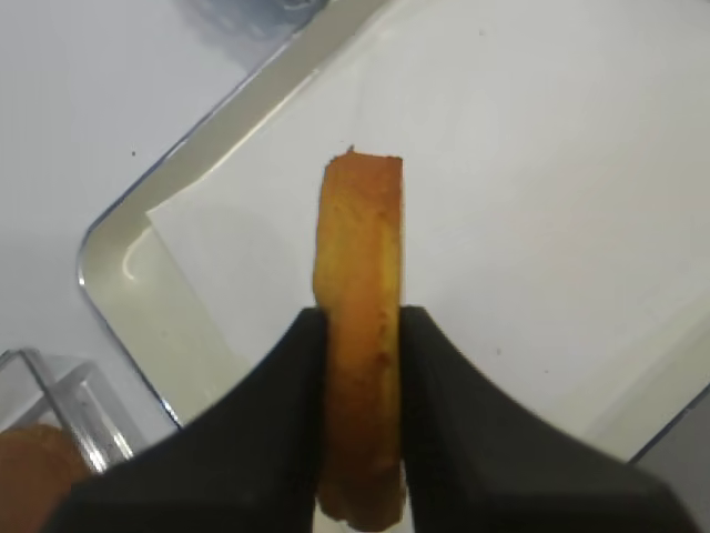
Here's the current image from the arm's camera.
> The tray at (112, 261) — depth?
The depth of the tray at (112, 261) is 29.9 cm.
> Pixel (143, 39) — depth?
The depth of pixel (143, 39) is 32.9 cm.
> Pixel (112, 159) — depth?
The depth of pixel (112, 159) is 31.7 cm.
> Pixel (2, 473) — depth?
The depth of pixel (2, 473) is 26.2 cm.
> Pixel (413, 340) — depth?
The depth of pixel (413, 340) is 9.9 cm.
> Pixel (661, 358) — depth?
The depth of pixel (661, 358) is 24.2 cm.
